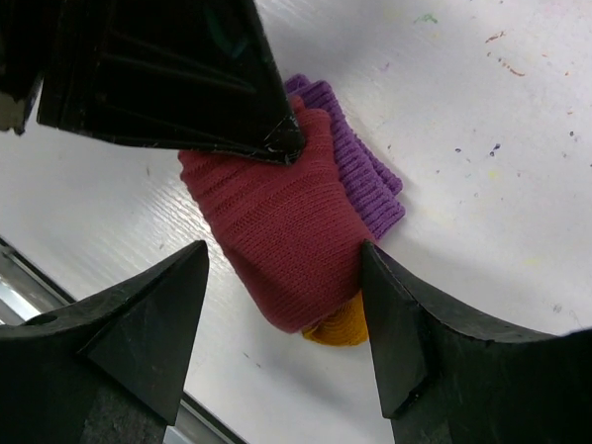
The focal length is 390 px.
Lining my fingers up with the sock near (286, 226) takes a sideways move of 0.2 cm right.
